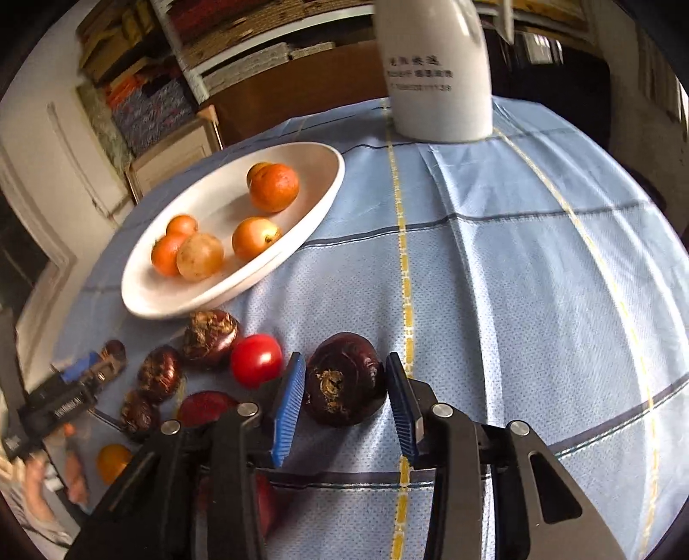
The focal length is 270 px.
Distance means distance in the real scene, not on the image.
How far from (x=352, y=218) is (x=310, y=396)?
0.496 ft

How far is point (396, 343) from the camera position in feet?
0.463

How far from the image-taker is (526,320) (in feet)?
0.413

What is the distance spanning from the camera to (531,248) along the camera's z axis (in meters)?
0.152

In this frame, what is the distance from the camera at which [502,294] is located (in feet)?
0.460

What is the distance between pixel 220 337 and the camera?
14.9 cm

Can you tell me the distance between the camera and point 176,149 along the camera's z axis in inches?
36.28

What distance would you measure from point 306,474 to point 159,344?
172 mm

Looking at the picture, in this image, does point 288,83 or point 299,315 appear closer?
point 299,315

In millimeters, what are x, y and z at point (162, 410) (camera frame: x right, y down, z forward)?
(-137, 87, 149)

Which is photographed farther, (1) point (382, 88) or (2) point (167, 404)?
(1) point (382, 88)

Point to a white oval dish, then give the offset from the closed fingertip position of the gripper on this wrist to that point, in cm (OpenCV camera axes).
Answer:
[142,293], offset (-19.9, -3.7, 7.2)

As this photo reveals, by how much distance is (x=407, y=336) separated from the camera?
0.142 metres

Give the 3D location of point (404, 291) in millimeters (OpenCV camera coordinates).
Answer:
(35, -1, 159)

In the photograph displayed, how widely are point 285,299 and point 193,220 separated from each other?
162mm

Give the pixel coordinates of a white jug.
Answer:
(435, 69)

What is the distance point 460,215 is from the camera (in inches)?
7.31

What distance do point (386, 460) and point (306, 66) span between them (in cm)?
117.3

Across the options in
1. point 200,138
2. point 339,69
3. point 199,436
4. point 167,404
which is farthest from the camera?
point 200,138
